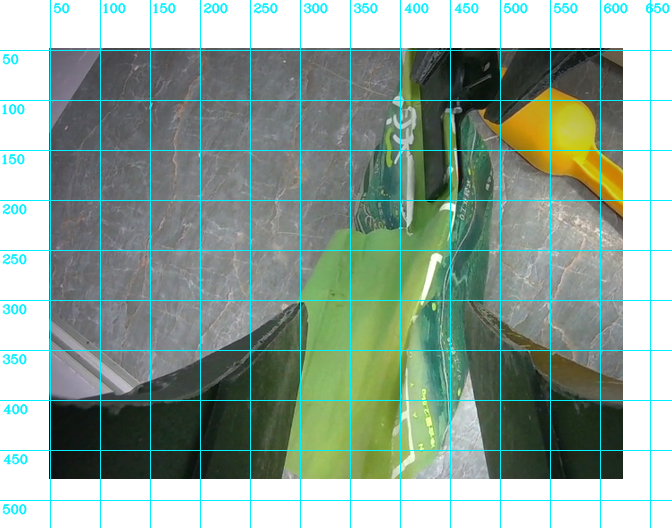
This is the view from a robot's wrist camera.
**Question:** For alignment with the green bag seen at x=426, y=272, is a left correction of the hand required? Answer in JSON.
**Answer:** {"value": false}

